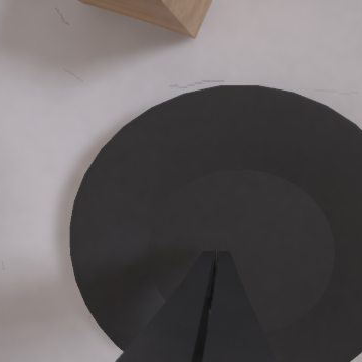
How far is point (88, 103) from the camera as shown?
142mm

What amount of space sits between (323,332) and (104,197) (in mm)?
117

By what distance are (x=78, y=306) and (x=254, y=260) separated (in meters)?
0.10

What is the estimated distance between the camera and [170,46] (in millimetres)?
130

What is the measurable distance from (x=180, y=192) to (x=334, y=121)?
0.222 feet

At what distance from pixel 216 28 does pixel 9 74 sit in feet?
0.34

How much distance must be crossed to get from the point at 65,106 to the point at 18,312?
5.17 inches

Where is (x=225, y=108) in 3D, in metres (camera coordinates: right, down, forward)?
(0.016, -0.026, 0.117)

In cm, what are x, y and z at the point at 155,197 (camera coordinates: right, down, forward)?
(-1.1, 0.7, 13.9)

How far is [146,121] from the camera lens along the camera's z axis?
0.12 meters

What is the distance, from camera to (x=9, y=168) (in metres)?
0.16

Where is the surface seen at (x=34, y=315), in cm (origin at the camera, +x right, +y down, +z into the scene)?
(-9.2, 8.0, 18.1)

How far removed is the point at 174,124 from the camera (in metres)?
0.12

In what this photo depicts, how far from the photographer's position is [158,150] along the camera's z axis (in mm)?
128

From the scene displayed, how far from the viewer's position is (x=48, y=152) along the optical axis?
0.15m

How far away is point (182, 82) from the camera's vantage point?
5.22 inches

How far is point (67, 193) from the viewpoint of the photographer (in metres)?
0.15
